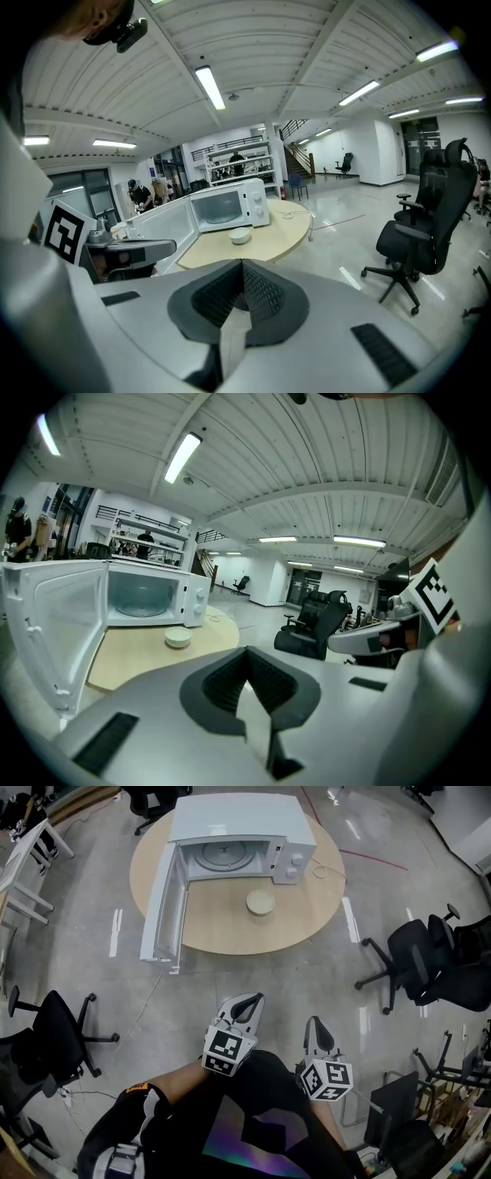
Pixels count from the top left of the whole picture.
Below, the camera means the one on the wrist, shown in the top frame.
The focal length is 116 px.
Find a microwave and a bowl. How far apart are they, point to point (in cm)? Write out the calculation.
Microwave: pixel (230, 206), depth ≈ 75.6 cm
Bowl: pixel (240, 235), depth ≈ 51.4 cm
Offset in the image plane ≈ 14.6 cm
Depth offset = 75.6 - 51.4 = 24.2 cm
Total distance = √(offset in the image plane² + depth offset²) = √(14.6² + 24.2²) = 28.3 cm
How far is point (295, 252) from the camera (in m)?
1.373
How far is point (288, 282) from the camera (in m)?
0.064
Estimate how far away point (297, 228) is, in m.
0.554
